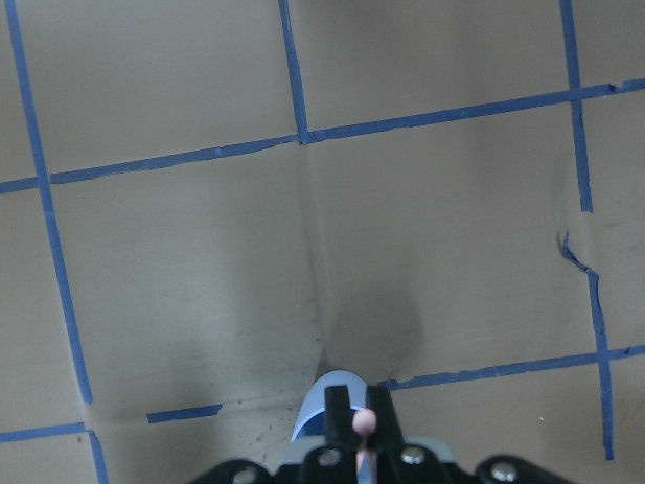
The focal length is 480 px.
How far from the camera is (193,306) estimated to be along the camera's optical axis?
0.453m

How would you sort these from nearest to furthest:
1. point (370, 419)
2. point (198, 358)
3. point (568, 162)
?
point (370, 419), point (568, 162), point (198, 358)

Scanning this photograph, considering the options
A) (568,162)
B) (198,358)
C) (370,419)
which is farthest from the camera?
(198,358)

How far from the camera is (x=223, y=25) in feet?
1.400

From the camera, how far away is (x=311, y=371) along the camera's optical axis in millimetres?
455

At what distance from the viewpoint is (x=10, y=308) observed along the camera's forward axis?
461 mm

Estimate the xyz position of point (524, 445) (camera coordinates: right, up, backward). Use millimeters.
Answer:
(189, -192, -453)

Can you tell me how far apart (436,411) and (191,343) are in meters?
0.238

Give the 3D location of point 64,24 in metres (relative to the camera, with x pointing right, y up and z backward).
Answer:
(-0.233, 0.196, -0.433)

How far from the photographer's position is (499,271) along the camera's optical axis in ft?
1.436

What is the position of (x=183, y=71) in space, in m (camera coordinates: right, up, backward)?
(-0.125, 0.153, -0.432)

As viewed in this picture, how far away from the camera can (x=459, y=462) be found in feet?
1.500

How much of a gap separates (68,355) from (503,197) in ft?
1.419

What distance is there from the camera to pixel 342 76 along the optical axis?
1.400 feet

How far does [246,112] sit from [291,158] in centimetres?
5.7

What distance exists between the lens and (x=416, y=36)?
421 millimetres

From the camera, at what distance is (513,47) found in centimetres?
41.8

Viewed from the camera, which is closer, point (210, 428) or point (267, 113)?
point (267, 113)

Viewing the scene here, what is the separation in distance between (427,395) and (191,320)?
23.1 cm

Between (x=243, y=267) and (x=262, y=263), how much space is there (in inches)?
0.74

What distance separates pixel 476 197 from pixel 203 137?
0.825 ft
